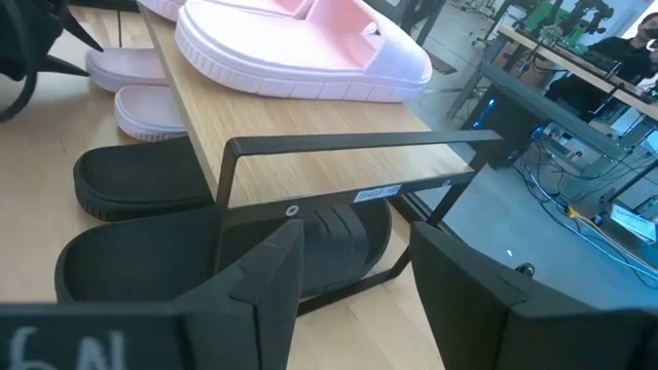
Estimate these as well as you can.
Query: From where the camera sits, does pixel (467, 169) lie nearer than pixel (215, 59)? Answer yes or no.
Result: No.
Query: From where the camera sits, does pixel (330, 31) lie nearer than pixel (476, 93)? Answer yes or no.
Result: Yes.
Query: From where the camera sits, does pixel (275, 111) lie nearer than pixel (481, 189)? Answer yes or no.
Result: Yes.
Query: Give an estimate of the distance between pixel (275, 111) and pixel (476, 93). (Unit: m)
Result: 3.446 metres.
